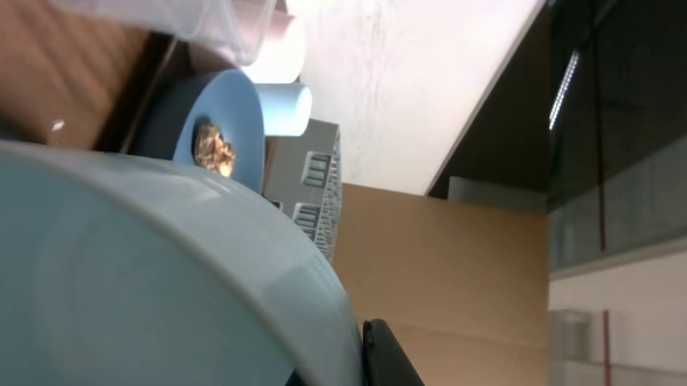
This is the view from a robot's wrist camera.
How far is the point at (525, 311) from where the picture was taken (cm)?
It's 112.3 cm away.

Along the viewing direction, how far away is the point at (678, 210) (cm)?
I'd say 199.8 cm.

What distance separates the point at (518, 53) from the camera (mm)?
Approximately 624 mm.

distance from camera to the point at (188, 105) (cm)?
Close to 25.4 cm.

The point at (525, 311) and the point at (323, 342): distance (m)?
Somewhere around 1.232 m.

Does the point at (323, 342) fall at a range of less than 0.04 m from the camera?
No

